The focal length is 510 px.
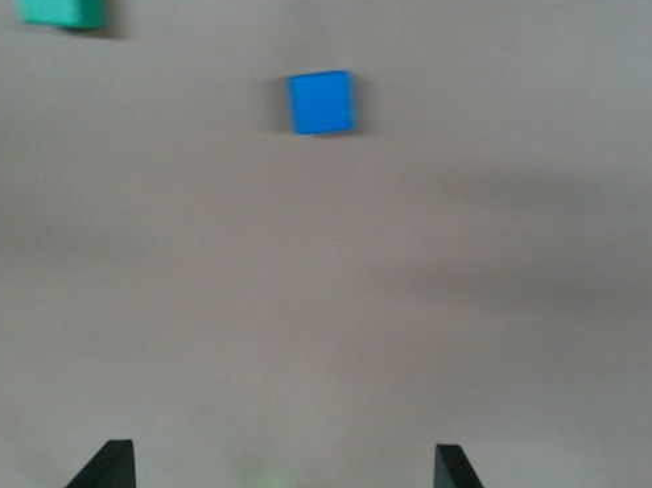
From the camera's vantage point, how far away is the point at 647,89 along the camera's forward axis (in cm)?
48.0

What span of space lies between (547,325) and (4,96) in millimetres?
613

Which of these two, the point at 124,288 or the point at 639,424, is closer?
the point at 124,288

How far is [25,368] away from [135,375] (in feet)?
0.446

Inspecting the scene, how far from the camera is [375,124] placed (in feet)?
1.637

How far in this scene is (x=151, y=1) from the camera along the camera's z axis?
46.6cm

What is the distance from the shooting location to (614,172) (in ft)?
1.667

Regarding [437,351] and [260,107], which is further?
[437,351]

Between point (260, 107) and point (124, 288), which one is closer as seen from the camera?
point (260, 107)

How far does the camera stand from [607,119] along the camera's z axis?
491mm

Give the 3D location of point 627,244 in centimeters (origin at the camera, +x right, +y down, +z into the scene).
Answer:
(31.6, 0.1, 53.4)

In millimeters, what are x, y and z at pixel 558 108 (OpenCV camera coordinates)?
(221, -128, 489)

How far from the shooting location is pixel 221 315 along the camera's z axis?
0.578 meters

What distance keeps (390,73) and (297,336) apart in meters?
0.299

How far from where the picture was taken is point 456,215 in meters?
0.528

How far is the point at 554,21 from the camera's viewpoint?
463 mm

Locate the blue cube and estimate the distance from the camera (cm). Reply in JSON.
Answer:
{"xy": [321, 102], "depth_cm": 44.8}

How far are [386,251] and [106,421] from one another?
418 millimetres
